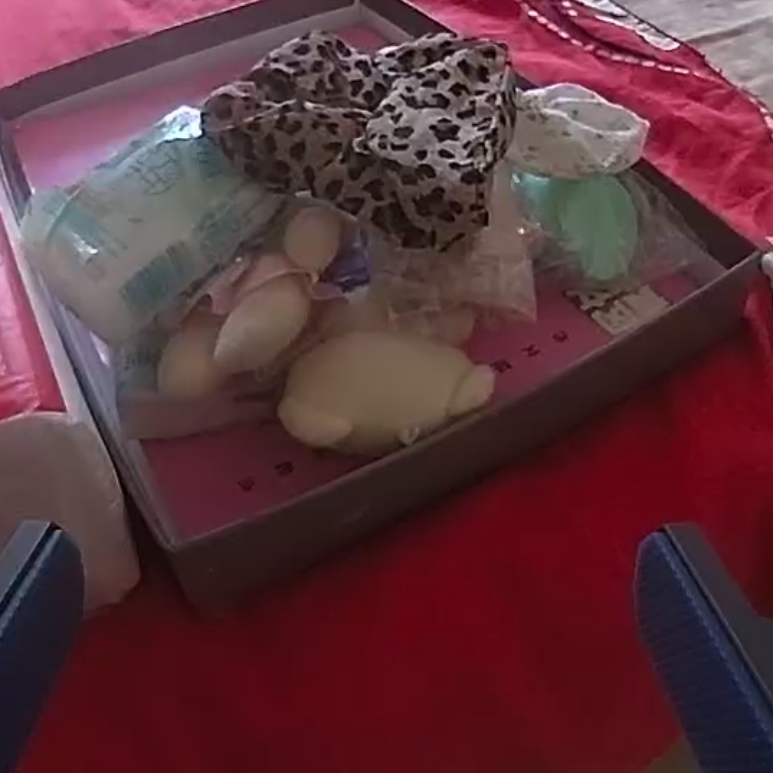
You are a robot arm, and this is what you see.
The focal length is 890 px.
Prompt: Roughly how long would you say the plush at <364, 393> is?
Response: 5.8 centimeters

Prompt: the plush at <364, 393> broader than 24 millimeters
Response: Yep

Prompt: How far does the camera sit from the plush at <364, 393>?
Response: 25.1 centimeters

